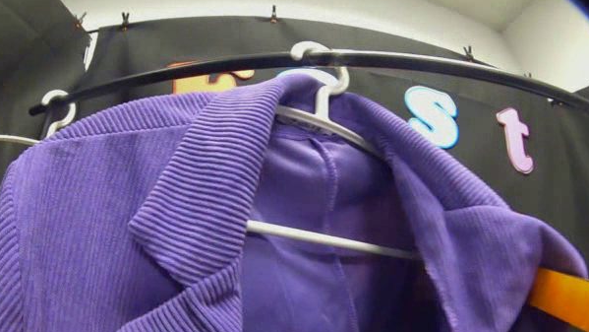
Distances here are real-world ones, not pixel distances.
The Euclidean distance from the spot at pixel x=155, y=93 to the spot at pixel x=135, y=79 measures 24.2 in.
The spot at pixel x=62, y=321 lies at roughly 3.9 in from the camera.
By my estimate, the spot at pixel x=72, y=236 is 4.7 in from the camera.
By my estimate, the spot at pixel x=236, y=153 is 6.3 in from the camera.
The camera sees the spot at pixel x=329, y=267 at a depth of 8.5 in.
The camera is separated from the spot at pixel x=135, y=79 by 11.6 in.
